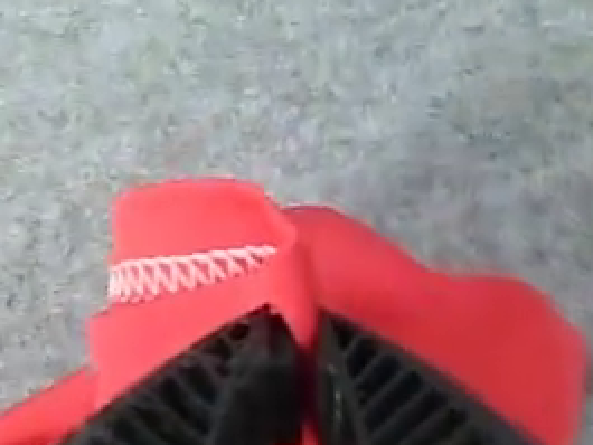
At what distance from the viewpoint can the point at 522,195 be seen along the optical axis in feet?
0.788

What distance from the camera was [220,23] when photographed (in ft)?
0.881

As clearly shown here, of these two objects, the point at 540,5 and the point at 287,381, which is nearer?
the point at 287,381

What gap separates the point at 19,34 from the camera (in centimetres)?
28.8

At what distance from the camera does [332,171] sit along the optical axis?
0.840 ft

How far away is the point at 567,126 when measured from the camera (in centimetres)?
23.8

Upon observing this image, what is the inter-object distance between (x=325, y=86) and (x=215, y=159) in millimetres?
35

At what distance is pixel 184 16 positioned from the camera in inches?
10.71

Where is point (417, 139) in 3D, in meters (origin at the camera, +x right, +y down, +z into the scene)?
(0.030, -0.021, 0.249)

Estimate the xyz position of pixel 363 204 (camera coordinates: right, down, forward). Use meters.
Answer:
(0.017, -0.004, 0.253)

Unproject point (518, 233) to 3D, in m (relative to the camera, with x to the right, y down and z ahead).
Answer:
(0.053, 0.003, 0.240)

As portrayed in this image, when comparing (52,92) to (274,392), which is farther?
(52,92)

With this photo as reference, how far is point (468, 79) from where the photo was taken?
246 mm

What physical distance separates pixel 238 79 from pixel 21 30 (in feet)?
0.222

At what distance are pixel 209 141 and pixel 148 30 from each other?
3.6 cm

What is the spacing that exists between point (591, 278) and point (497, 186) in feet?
0.101

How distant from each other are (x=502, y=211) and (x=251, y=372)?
0.133 m

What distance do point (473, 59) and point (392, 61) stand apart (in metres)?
0.020

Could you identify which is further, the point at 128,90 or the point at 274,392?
the point at 128,90

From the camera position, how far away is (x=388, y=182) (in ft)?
0.824

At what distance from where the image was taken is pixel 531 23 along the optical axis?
9.54 inches
